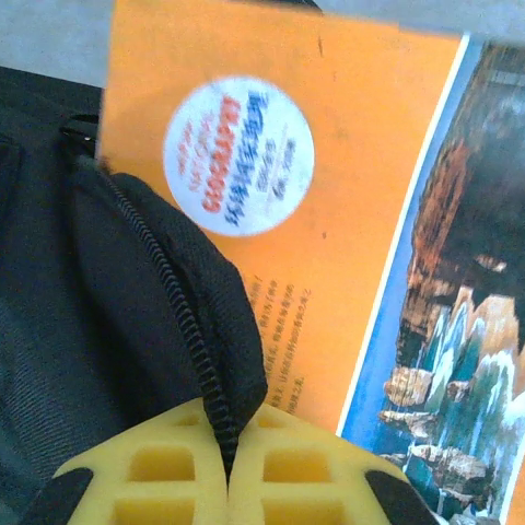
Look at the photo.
For alignment with the black bag fabric at pixel x=42, y=333, what lateral step should the arm take? Tell me briefly.
5.5 cm left, roughly.
How do I reposition the tool tip sideways and up or down so it's aimed at the orange National Geography book at pixel x=382, y=172? Reply in plain English.
Needs 4.0 cm right and 4.5 cm up to point at the orange National Geography book at pixel x=382, y=172.
Approach-axis distance from fingertips to the orange National Geography book at pixel x=382, y=172, please. Tell me briefly.
Roughly 4.2 cm ahead of the tips.
remaining gripper advance to the black bag fabric at pixel x=42, y=333? Tell me briefly.
Around 3.5 cm to go.
